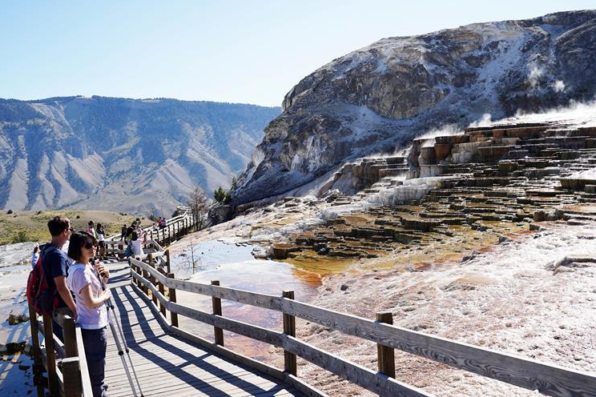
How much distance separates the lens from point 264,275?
15236 mm

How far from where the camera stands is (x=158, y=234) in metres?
27.5

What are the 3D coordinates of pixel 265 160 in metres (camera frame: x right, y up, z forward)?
(-3.17, 3.75, 50.65)

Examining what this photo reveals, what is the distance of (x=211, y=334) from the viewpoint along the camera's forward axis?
31.7ft

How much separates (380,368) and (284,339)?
5.06 feet

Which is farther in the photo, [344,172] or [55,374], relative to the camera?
[344,172]

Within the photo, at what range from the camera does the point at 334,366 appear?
4.56m

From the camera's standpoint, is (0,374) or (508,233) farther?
(508,233)

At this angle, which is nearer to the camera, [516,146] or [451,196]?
[451,196]

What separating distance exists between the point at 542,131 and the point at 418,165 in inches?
291

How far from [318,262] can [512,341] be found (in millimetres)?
11000

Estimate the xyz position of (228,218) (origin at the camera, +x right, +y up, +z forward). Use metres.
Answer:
(-5.58, -1.65, 41.81)

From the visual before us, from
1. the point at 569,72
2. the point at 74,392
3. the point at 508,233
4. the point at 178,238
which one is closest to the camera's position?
the point at 74,392

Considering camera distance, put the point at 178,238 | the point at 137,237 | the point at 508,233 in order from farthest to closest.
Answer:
the point at 178,238
the point at 137,237
the point at 508,233

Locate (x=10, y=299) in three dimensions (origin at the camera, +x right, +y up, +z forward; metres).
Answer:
(-8.67, -3.05, 15.94)

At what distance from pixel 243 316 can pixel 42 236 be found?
155 feet

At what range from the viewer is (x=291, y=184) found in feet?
151

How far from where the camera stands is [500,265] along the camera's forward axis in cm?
994

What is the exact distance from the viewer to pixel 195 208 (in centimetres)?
4294

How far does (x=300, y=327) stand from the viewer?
930 centimetres

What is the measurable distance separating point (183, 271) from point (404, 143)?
30345mm

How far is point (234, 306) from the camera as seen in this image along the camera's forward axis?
12.0 m

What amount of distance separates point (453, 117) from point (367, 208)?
26926 millimetres
